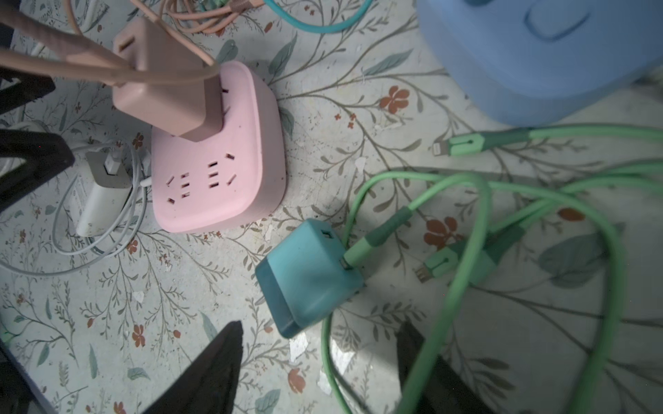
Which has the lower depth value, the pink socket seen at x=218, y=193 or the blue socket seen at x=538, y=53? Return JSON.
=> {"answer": "blue socket"}
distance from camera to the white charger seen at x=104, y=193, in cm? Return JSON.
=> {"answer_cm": 19.9}
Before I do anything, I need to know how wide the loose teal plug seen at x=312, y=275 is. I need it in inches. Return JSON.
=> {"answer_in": 1.8}
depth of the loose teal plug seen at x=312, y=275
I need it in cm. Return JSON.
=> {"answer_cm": 11.2}
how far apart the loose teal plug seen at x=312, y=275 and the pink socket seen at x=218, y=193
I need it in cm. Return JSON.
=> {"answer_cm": 7.5}
